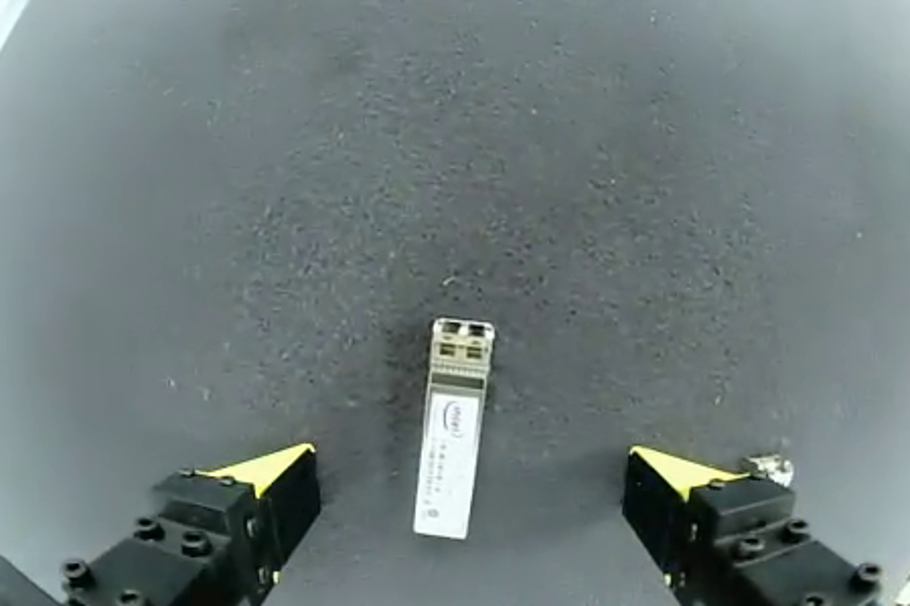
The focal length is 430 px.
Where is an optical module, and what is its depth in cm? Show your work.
Pixel: (452, 426)
Edges: (425, 426), (482, 431)
Span in pixels = sqrt((482 - 425)^2 + (431 - 426)^2) = 57 px
Actual span: about 1.3 cm
Distance from the camera = focal length * actual span / span in pixels = 430 * 1.3 / 57 = 9.8 cm
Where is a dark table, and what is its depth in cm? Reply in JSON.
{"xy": [410, 106], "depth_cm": 10.6}
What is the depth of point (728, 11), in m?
0.106
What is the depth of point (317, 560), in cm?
10.0
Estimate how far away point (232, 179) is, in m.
0.106
